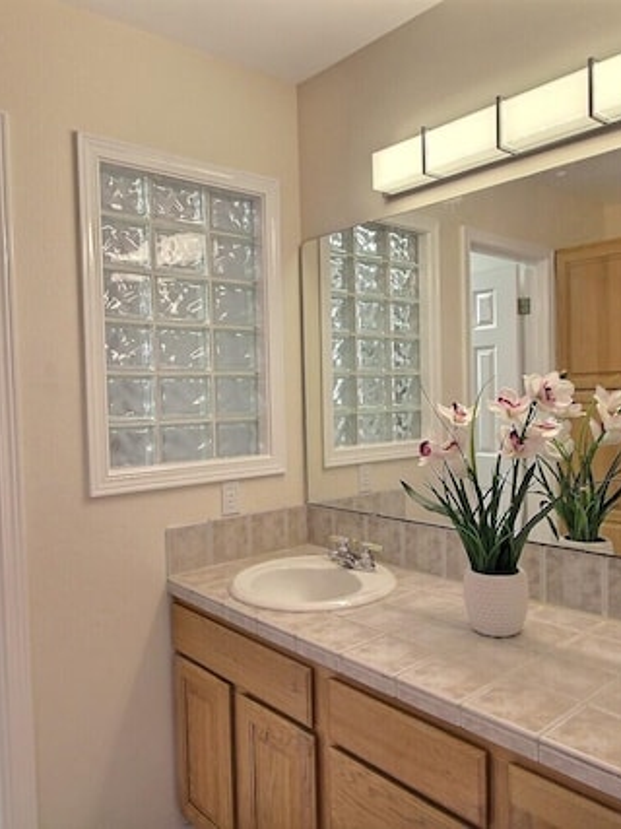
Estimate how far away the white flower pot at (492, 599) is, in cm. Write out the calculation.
Endpoints: (497, 574), (497, 638)
Real span ~ 13.7 cm
Apparent span = 638 - 574 = 64 px
Focal length ~ 650 px
Distance = focal length * real span / apparent span = 650 * 13.7 / 64 = 139.1 cm
